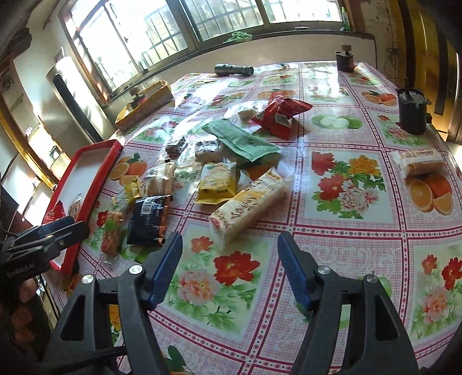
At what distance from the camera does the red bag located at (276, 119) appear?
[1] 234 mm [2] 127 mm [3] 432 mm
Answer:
1
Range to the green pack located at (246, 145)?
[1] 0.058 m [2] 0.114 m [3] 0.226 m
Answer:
3
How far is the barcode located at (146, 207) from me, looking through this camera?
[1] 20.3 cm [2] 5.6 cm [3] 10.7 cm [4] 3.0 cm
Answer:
1
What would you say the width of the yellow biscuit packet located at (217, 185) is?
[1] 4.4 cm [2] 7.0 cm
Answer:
1
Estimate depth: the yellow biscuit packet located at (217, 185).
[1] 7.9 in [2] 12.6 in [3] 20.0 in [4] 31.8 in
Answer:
1
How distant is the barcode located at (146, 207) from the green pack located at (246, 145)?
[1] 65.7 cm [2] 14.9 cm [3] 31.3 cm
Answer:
2
